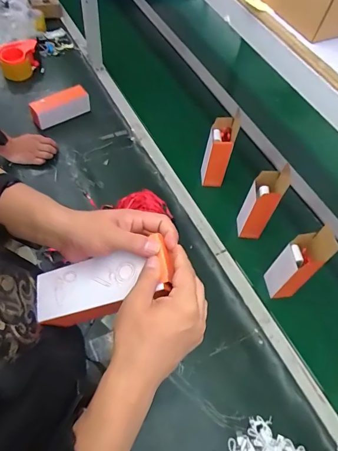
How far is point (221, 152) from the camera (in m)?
0.934
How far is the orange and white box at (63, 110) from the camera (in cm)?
108.1
